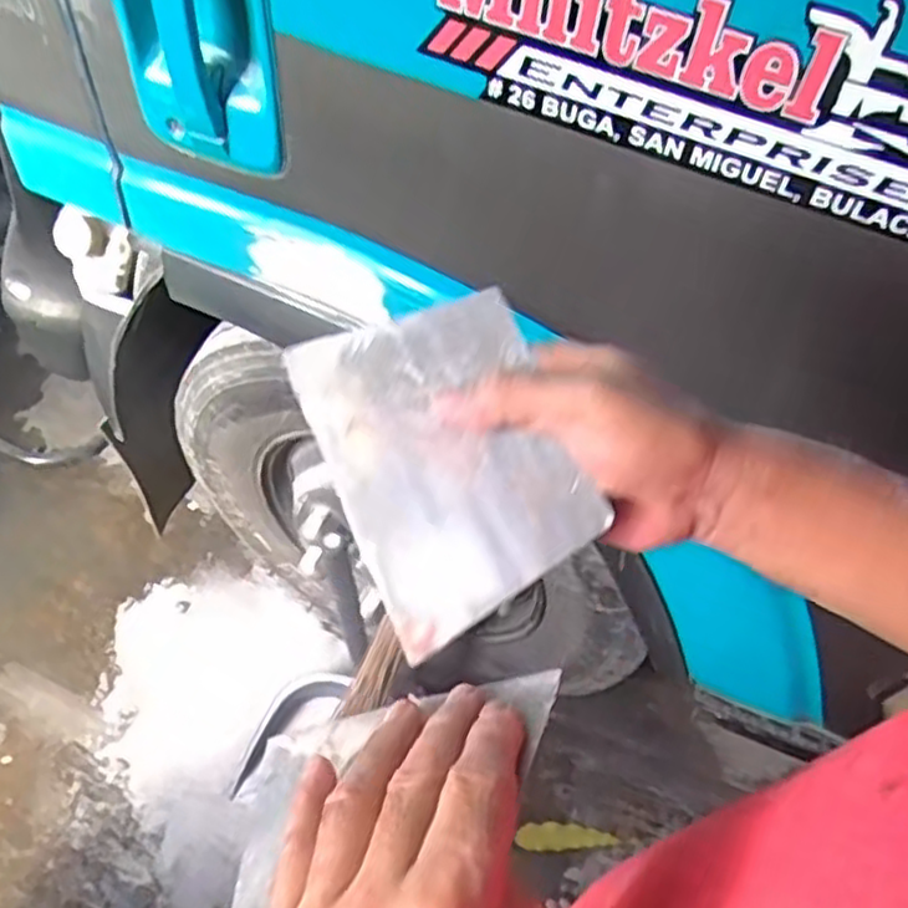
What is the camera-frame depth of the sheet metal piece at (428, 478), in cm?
35.3
